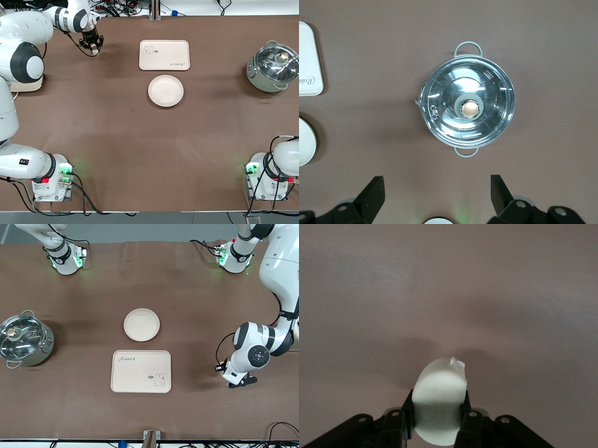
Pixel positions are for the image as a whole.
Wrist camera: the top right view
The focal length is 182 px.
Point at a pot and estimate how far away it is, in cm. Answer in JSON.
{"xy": [468, 108], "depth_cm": 41.1}
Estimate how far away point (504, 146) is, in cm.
63.3
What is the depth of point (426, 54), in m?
0.564
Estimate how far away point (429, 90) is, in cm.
47.8
